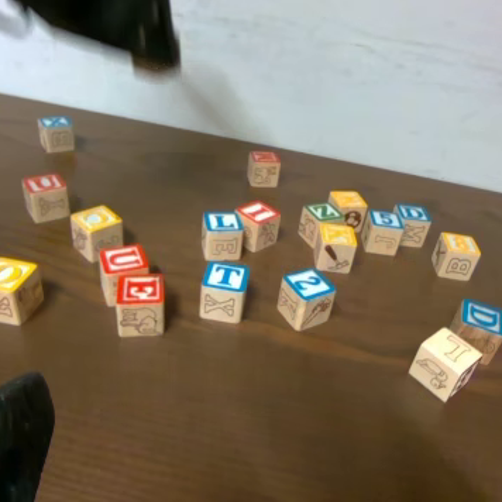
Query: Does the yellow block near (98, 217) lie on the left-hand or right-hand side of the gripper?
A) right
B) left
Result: B
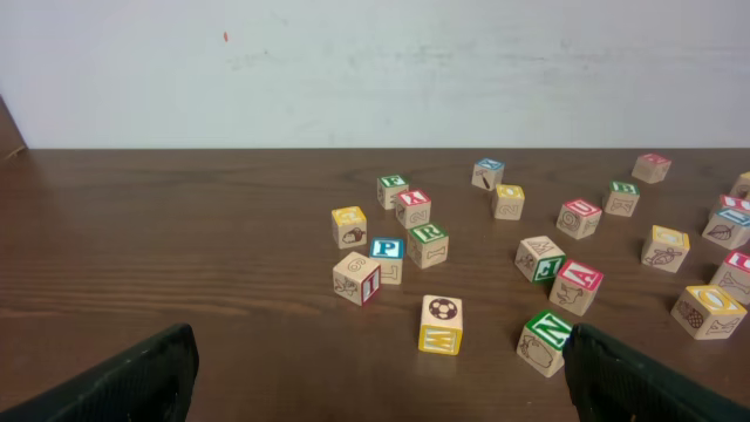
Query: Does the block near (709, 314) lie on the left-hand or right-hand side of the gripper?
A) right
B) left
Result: A
